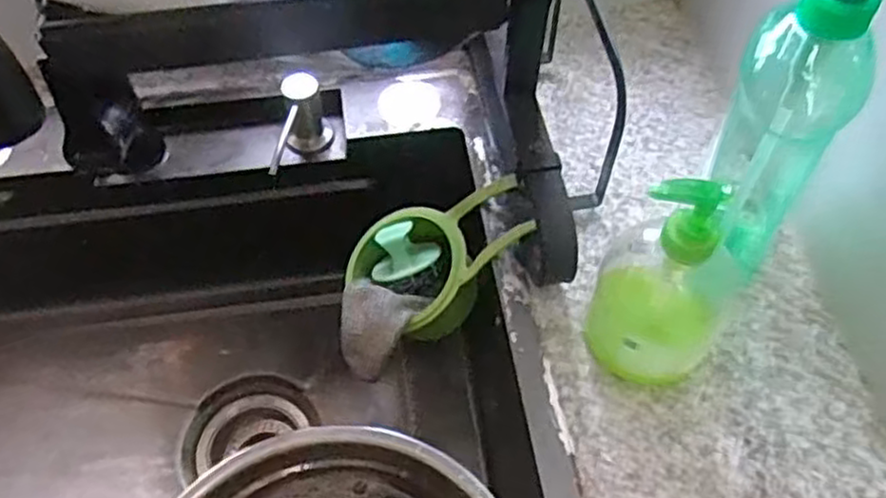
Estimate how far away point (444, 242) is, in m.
0.549
